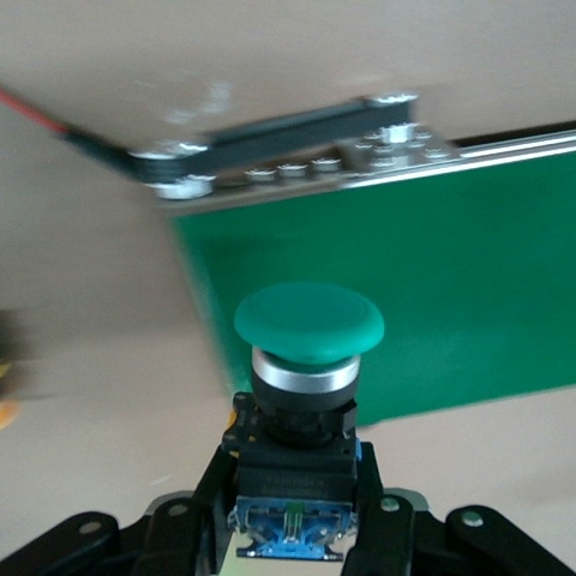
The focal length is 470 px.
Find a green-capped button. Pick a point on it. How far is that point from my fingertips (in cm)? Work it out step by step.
Where the fingertips would meet: pixel (296, 469), depth ≈ 16.4 cm
Green-capped button: pixel (304, 323), depth ≈ 12.9 cm
Ahead = object depth - fingertip depth = 12.9 - 16.4 = -3.5 cm
Right of the fingertips ≈ 0.4 cm
Down from the fingertips ≈ -5.4 cm
Distance = sqrt(ahead^2 + right^2 + down^2) = sqrt((-3.5)^2 + 0.4^2 + (-5.4)^2) = 6.4 cm
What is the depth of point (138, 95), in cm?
23.5
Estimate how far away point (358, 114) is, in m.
0.21
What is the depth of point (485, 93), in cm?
25.3
